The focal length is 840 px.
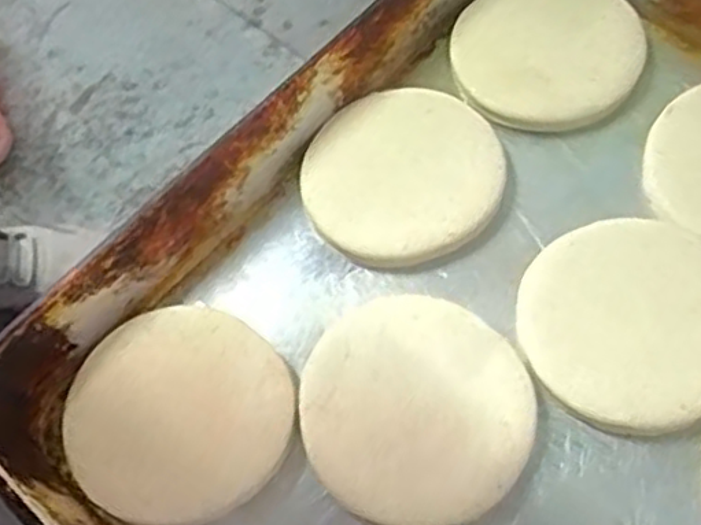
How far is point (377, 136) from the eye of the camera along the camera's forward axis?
0.433 m

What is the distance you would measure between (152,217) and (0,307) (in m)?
0.629

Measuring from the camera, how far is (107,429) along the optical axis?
0.370 metres

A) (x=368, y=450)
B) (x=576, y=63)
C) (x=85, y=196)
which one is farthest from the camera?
(x=85, y=196)

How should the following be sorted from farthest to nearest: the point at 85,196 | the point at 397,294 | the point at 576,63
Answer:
the point at 85,196
the point at 576,63
the point at 397,294

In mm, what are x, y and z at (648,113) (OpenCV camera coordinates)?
(157, -79, 438)

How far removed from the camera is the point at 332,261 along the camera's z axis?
1.354 feet

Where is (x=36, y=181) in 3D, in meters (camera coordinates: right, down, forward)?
(-0.402, -0.104, 1.089)

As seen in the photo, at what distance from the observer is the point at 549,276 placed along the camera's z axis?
0.392 meters

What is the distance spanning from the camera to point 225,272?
42.2 cm

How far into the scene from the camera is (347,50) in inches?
16.93

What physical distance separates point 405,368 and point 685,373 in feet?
0.392

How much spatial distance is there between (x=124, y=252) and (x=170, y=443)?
0.293 ft

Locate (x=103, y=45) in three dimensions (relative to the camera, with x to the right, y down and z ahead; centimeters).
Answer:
(-35.8, -31.4, 122.8)

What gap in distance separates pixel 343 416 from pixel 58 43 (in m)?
1.023

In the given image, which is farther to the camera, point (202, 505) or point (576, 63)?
point (576, 63)

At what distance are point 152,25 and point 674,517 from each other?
1.088m

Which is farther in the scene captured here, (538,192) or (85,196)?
(85,196)

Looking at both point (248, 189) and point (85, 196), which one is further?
point (85, 196)

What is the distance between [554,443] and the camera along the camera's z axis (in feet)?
1.170

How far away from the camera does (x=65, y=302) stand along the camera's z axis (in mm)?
377

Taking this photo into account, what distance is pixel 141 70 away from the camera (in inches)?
46.42

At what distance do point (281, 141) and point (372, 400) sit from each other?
0.466 ft
